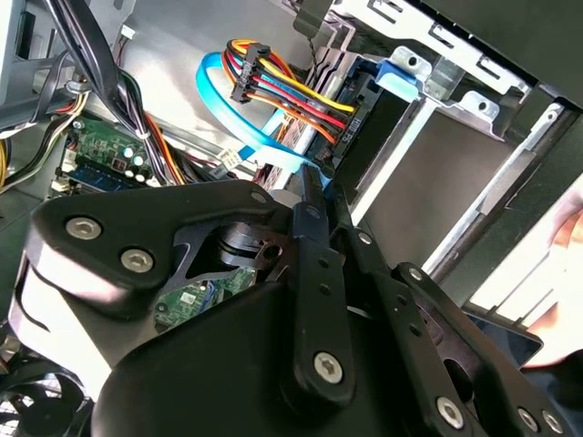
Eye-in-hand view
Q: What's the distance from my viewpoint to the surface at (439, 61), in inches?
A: 6
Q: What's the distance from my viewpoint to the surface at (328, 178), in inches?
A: 6
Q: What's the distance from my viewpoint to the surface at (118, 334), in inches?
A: 3
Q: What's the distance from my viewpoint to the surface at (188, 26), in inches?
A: 11
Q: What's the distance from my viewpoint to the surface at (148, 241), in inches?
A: 3
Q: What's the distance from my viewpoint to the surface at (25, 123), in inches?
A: 8
